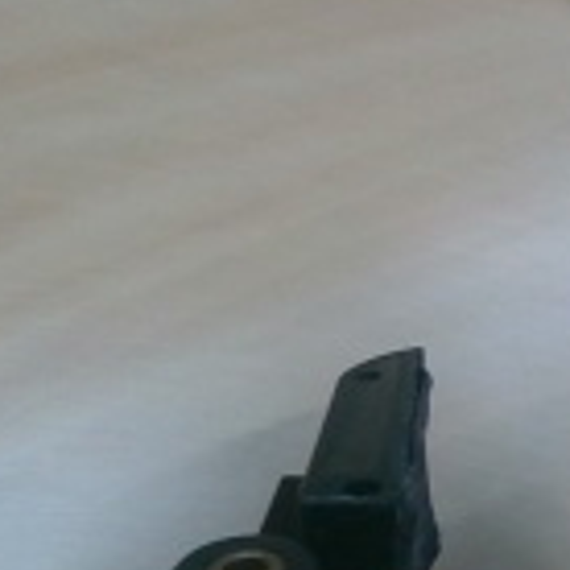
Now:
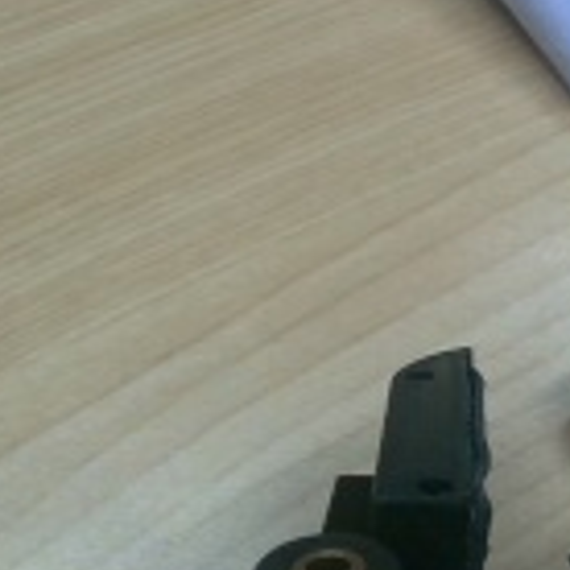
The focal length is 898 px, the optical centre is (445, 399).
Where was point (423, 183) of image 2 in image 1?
[484, 97]
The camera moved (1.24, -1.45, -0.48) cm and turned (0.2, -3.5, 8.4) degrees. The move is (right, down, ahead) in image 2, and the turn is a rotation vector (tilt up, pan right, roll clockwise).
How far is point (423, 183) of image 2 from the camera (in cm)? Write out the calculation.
Same point in image 1: (484, 97)
Lens distortion: small
With the camera's turn undone = (484, 97) rotated by (-0.2, 3.5, -8.4) degrees = (494, 93)
Parallax in y = 93 - 183 = -90 px
Pixels from centre = 93 - 399 = -306 px
Depth = (focal length * move down - pixels from centre * move ahead) / parallax = (898 * (-1.45) - (-306) * (-0.48)) / (-90) = (-1302.1 - 146.88) / (-90) = -1448.98 / (-90) = 16.1 cm
